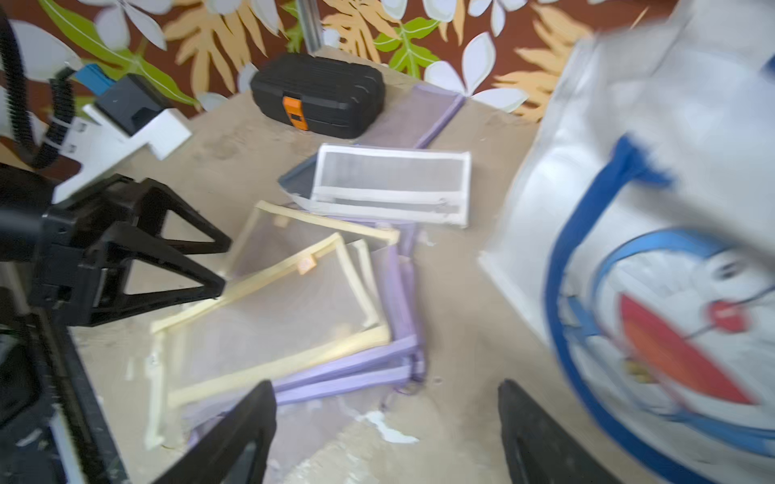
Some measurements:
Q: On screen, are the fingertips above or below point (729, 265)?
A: Below.
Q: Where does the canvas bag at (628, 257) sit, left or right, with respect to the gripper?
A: Right.
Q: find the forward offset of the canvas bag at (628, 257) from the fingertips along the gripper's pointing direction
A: 3.9 in.
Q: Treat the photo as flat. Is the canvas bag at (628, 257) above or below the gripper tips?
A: Above.
